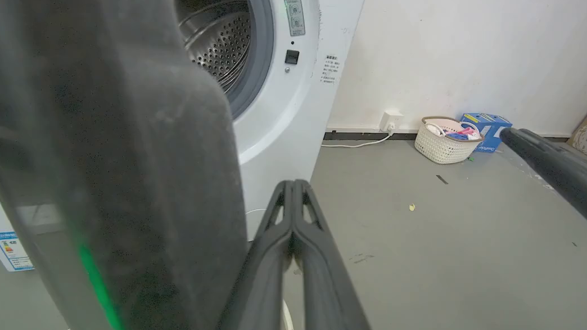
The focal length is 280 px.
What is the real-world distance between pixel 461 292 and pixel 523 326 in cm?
17.0

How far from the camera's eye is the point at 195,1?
2.218 ft

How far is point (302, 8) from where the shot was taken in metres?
0.420

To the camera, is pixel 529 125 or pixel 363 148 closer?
pixel 363 148

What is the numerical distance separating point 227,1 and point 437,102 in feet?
3.627

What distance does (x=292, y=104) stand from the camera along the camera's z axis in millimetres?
507

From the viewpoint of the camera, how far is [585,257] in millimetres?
929

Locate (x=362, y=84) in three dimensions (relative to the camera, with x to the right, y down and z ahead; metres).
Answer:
(0.290, -0.338, 1.159)

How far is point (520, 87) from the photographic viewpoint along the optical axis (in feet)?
4.718

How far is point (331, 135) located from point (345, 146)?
83 millimetres

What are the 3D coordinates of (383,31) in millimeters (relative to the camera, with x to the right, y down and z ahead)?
(340, -511, 1045)

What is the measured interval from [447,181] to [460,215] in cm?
23.0

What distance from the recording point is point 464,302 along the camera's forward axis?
27.41 inches

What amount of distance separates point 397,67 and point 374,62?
12.2cm

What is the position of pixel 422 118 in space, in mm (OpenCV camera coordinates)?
(638, -228, 1352)

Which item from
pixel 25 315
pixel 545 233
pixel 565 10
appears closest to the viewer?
pixel 25 315

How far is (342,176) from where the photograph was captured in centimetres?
105.6

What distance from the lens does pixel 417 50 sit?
1.140 meters

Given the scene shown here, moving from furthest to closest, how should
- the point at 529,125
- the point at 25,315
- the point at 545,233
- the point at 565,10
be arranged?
the point at 529,125 > the point at 565,10 > the point at 545,233 > the point at 25,315

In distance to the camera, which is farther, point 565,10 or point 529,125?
point 529,125

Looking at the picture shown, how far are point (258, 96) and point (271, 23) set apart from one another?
0.120 metres

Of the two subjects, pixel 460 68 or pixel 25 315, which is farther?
pixel 460 68

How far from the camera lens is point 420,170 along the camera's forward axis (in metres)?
1.222
